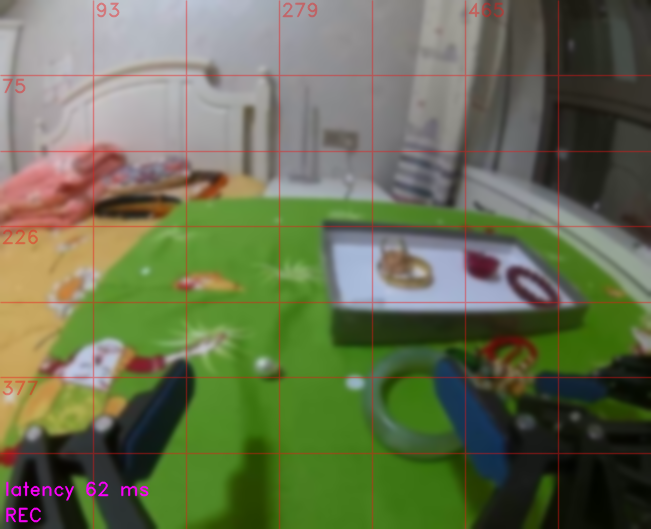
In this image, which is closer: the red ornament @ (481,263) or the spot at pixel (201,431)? the spot at pixel (201,431)
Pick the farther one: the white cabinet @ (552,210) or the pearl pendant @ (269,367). the white cabinet
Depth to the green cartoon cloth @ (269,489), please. 0.110 m
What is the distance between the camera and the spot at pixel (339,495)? 0.111 m
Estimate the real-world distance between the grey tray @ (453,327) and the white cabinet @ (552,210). 0.581 m
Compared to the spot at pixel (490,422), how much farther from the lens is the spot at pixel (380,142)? 1.313 m
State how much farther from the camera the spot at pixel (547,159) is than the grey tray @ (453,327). 0.689 m
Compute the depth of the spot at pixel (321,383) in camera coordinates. 0.175 m
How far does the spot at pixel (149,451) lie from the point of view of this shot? 0.062 m
